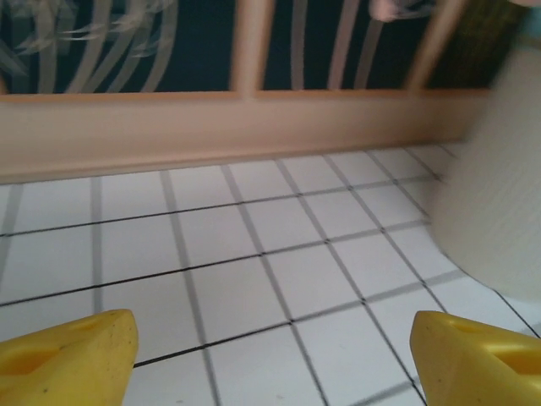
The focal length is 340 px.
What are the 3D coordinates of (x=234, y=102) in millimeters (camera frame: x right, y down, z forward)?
(-56, -167, 547)

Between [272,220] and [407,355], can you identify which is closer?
[407,355]

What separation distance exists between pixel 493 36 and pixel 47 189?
2.713 feet

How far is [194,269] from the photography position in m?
0.412

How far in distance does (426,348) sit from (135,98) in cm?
50.3

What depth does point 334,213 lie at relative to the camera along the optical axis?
52.6cm

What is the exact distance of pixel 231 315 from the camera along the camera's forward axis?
0.375 m

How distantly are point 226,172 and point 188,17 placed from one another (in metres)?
0.231

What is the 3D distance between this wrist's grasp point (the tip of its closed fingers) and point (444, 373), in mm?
43

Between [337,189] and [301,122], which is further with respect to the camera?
[301,122]

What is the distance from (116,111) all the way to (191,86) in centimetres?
11.6

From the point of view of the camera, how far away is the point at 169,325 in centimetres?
35.6

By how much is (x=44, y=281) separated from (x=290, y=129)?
17.62 inches

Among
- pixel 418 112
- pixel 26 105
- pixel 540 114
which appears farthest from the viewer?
pixel 418 112

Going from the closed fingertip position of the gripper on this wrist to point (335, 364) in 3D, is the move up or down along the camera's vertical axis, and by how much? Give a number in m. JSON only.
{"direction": "down", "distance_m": 0.135}

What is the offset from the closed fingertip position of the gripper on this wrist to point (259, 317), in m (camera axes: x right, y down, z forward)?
(-0.012, 0.094, 0.285)

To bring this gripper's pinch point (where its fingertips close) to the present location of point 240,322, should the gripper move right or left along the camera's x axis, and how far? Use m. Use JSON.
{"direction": "left", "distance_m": 0.033}

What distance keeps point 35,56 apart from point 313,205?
1.383 feet

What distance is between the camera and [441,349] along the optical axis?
0.258 feet

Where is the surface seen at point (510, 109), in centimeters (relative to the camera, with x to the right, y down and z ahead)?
(26.6, -10.5, 36.4)

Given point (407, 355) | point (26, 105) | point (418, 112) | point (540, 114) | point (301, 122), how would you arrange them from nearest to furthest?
point (540, 114) → point (407, 355) → point (26, 105) → point (301, 122) → point (418, 112)

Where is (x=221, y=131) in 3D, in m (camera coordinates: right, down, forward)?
(-0.081, -0.126, 0.576)

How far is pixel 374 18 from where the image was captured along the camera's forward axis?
53.2 centimetres

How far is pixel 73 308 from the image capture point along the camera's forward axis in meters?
0.353

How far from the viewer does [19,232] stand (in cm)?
41.1

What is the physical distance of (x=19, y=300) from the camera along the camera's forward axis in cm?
35.1

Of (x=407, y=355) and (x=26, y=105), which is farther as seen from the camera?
(x=26, y=105)
